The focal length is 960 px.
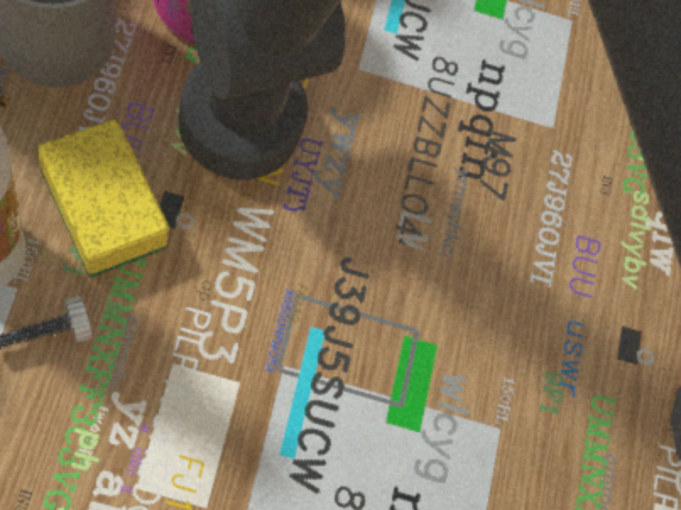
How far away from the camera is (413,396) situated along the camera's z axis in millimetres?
640

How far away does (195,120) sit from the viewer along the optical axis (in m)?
0.636

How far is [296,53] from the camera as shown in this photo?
557 mm

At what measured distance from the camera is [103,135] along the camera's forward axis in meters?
0.618

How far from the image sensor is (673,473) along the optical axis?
2.179 feet

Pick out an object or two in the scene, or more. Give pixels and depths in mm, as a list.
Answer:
- bolt [49,326]: 578 mm

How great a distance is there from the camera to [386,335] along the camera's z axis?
65.1 centimetres

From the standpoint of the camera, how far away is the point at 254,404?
2.006 ft
